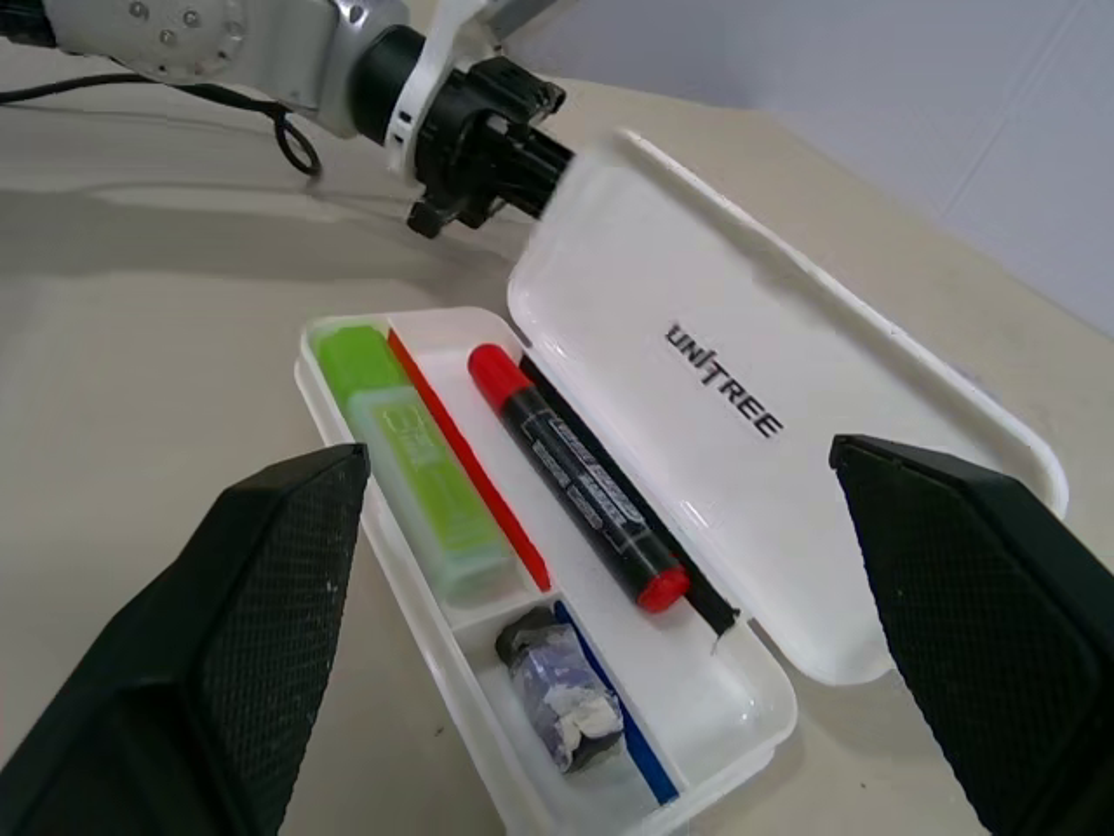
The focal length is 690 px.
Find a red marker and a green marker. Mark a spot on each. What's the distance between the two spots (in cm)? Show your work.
Red marker: at (639, 561), depth ≈ 21.1 cm
Green marker: at (462, 549), depth ≈ 19.6 cm
Offset in the image plane ≈ 5.3 cm
Depth offset = 21.1 − 19.6 = 1.5 cm
Total distance = √(offset in the image plane² + depth offset²) = √(5.3² + 1.5²) = 5.5 cm
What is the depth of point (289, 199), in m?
0.358
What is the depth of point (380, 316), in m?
0.268
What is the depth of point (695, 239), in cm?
25.0
